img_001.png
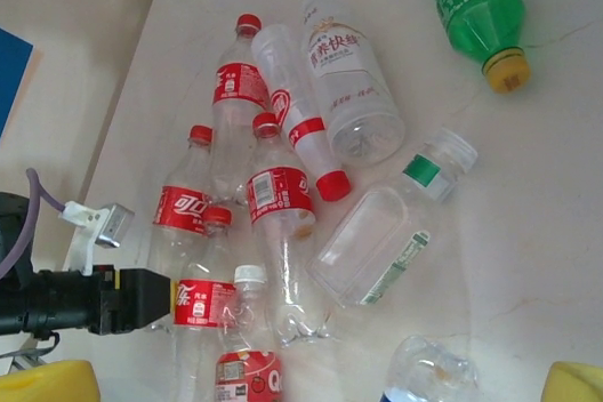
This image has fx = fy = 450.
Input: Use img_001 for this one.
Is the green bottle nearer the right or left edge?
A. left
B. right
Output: B. right
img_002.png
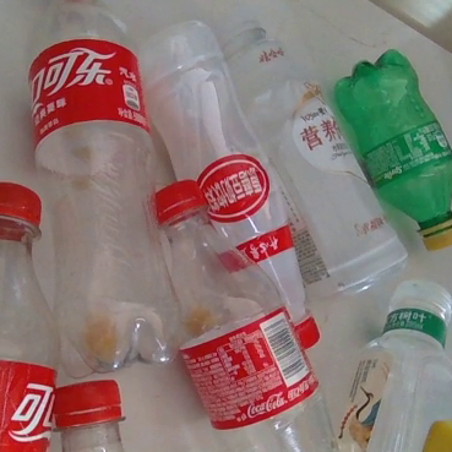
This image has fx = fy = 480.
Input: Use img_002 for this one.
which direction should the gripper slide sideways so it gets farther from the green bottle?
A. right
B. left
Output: B. left
